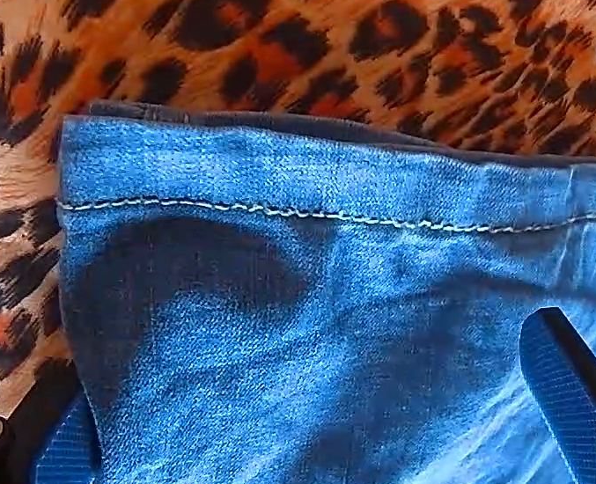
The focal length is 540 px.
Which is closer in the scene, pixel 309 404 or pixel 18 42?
pixel 18 42

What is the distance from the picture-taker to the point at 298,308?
4.75 inches

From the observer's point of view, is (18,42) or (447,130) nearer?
(18,42)

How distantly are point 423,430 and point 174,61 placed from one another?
0.398 ft

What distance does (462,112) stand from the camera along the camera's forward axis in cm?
13.5

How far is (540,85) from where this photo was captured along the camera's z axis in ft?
0.47

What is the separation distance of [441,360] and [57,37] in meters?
0.12

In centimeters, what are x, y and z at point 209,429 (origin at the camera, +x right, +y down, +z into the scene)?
(-2.1, 4.4, 12.1)

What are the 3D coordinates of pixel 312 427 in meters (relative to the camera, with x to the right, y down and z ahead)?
(0.003, 0.049, 0.137)

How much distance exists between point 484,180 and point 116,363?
9.5 centimetres

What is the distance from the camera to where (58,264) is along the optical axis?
0.350 ft

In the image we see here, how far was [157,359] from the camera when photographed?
0.11 m

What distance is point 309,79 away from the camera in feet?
0.39

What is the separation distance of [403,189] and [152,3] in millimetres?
68

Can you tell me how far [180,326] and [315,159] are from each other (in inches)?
1.74

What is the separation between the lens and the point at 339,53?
118 millimetres

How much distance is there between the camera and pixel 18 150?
0.333 ft

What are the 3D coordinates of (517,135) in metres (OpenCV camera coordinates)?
(0.064, -0.030, 0.146)

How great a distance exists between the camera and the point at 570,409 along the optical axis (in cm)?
9.6

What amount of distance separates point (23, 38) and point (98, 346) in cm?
6.4
